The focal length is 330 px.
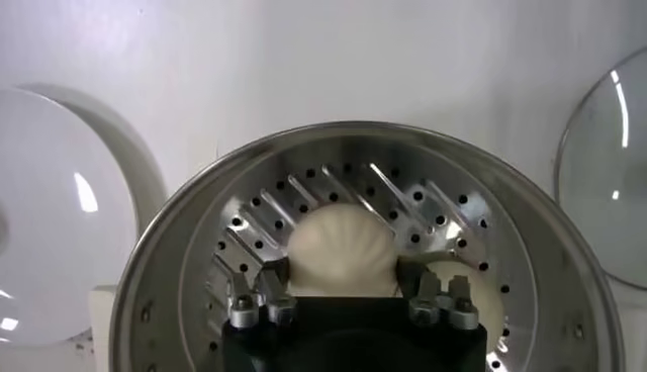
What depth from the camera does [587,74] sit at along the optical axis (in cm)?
36.5

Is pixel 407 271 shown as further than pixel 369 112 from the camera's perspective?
No

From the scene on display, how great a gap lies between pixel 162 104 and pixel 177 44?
72 millimetres

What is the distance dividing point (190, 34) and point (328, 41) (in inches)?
6.32

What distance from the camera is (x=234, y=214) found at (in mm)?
258

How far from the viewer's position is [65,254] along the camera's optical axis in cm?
42.6

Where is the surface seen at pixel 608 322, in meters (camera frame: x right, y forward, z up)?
(0.159, 0.186, -0.076)

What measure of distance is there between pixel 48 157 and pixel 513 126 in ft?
1.840

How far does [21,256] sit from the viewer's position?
43.0 centimetres

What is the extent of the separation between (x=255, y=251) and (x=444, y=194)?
15.2 centimetres

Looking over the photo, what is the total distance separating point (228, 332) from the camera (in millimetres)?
140

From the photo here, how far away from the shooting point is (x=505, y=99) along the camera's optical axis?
373 mm

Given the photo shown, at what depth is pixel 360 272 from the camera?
0.220 meters

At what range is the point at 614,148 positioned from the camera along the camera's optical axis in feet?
1.225

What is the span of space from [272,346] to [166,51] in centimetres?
38.0

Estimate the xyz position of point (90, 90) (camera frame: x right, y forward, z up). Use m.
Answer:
(-0.288, 0.398, 0.118)

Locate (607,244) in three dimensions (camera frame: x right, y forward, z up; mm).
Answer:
(332, 390, -67)

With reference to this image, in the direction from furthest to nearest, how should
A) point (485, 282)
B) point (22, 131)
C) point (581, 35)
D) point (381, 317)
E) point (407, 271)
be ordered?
point (22, 131), point (581, 35), point (485, 282), point (407, 271), point (381, 317)

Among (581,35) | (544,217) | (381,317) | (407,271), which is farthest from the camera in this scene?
(581,35)

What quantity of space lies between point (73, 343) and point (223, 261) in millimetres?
358

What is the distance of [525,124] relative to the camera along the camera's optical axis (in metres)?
0.376

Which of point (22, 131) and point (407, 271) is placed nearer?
point (407, 271)

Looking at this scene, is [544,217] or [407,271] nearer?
[544,217]
